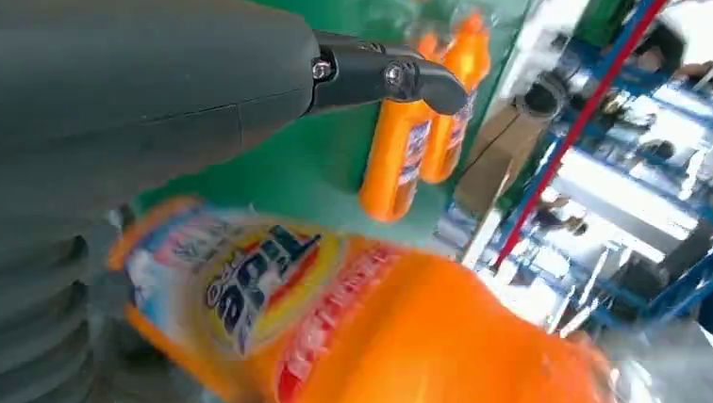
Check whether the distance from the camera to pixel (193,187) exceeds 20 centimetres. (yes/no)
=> yes
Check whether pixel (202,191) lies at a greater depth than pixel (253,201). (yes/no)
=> no
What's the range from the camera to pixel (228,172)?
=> 38.7 centimetres
